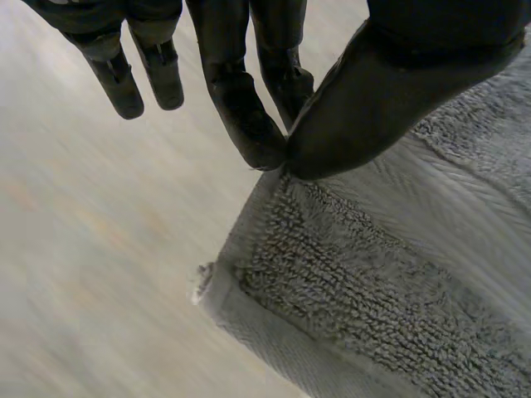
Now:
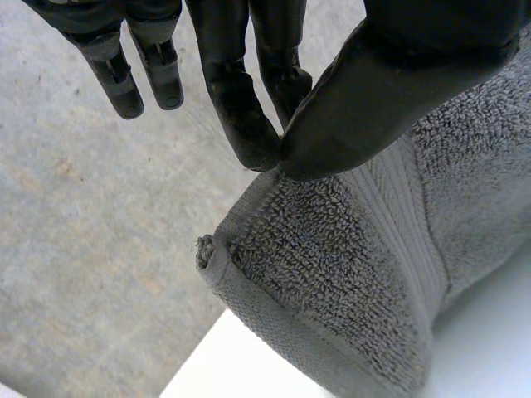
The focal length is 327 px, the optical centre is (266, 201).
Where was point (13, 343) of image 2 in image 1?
out of view
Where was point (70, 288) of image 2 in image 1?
[172, 378]
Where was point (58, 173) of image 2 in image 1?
[160, 239]
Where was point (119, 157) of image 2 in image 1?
[224, 217]
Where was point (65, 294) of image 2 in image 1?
[166, 387]
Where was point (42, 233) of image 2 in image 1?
[143, 309]
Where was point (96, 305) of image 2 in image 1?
out of view
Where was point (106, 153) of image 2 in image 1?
[210, 213]
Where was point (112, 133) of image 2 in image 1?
[215, 190]
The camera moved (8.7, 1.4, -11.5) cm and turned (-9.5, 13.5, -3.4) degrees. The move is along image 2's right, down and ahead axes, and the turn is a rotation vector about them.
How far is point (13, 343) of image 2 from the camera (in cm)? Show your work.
Match in image 1: out of view, so can't triangulate
Depth ≈ 53.9 cm
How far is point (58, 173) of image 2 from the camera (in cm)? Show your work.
Match in image 1: (160, 239)
Lens distortion: small
Without the rotation = (160, 239) rotated by (9.5, -13.5, 3.4) degrees = (66, 176)
Shift in x = 66 - 58 = 8 px, too small to triangulate
Depth ≈ 57.3 cm
